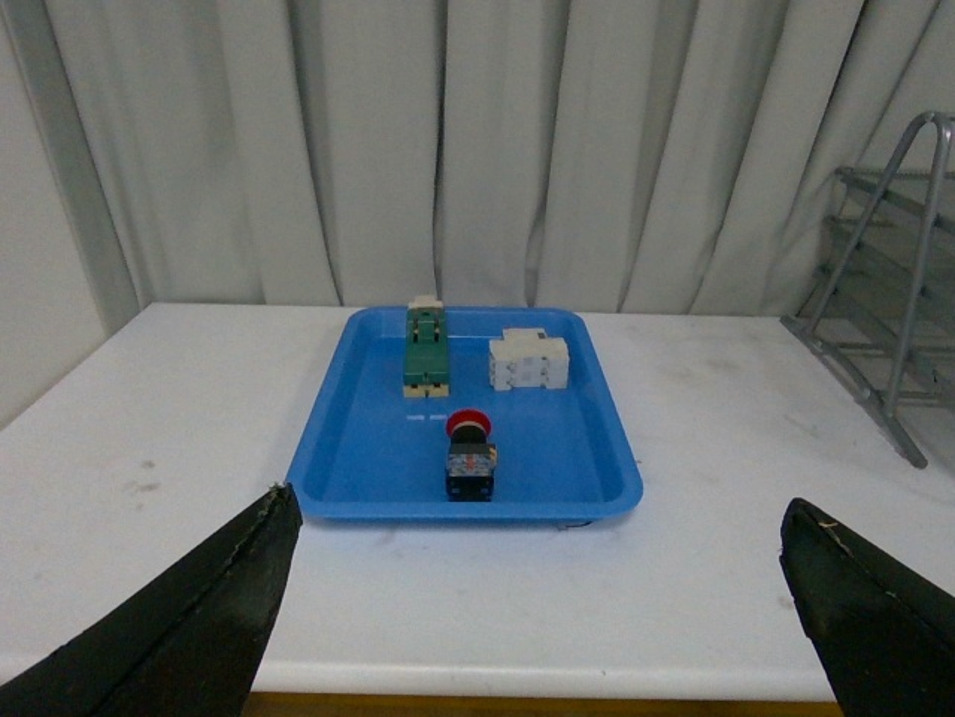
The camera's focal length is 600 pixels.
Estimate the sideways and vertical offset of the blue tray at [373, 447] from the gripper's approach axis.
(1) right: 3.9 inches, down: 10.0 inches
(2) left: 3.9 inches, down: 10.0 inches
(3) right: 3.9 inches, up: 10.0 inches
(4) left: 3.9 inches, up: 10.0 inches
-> (2) left: 3.9 inches, down: 10.0 inches
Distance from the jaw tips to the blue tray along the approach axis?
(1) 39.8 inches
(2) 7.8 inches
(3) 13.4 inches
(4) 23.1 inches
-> (3) 13.4 inches
